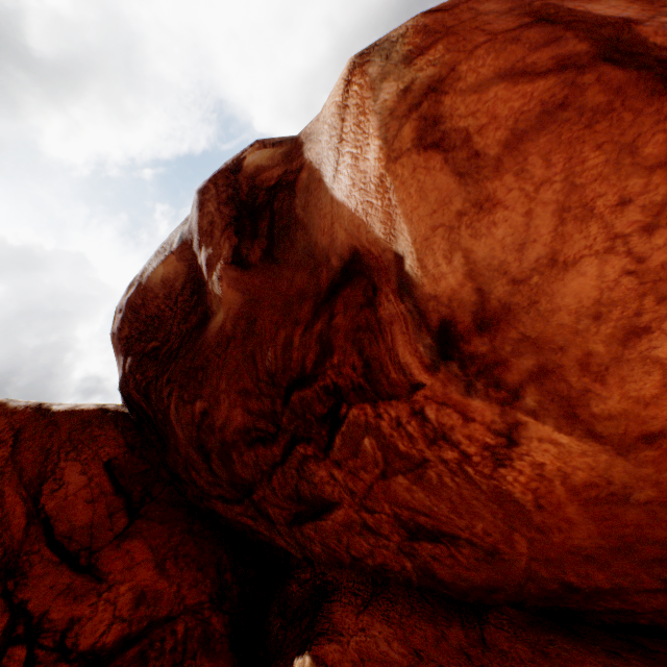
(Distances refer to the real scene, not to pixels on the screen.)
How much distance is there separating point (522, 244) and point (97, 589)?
10.9 meters

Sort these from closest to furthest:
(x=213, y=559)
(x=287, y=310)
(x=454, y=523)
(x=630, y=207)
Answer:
(x=630, y=207) → (x=454, y=523) → (x=287, y=310) → (x=213, y=559)

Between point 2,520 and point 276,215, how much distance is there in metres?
9.42

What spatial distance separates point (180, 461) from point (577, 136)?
37.9ft

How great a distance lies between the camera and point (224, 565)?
9.56m

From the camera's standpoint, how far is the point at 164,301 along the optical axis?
10.6 meters

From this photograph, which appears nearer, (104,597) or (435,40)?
(435,40)

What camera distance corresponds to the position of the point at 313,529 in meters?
7.26

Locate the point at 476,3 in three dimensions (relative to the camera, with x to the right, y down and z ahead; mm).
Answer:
(1949, -4486, 4535)

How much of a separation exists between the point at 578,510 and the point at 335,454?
3610 mm

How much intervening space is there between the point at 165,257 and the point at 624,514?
11.8 m

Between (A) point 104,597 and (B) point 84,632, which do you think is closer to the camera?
(B) point 84,632

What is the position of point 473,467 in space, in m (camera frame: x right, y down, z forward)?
(1.98, 1.89, 4.70)

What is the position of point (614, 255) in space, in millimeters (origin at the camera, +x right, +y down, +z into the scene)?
(2841, -785, 3373)

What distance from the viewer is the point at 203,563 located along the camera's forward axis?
930cm

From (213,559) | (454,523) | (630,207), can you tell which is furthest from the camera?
(213,559)

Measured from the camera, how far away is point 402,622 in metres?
6.18

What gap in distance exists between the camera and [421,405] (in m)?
4.88

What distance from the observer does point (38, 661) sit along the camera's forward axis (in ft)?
20.7

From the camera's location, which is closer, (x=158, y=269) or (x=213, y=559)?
(x=213, y=559)

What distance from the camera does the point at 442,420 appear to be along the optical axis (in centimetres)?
472

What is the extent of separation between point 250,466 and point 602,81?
836 centimetres

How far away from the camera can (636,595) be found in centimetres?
507
